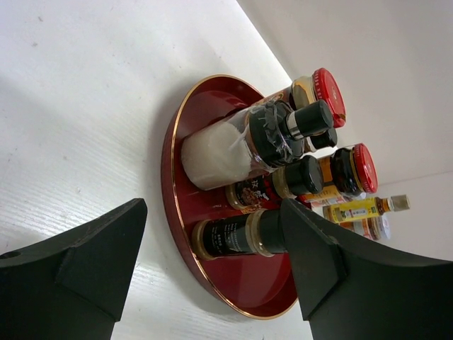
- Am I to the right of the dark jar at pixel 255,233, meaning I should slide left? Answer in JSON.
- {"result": false}
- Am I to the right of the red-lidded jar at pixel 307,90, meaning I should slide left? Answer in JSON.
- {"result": false}
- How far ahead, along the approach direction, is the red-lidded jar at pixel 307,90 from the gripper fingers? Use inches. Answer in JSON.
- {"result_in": 6}
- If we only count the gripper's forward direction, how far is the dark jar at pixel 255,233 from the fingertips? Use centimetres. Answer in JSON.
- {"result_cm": 2}
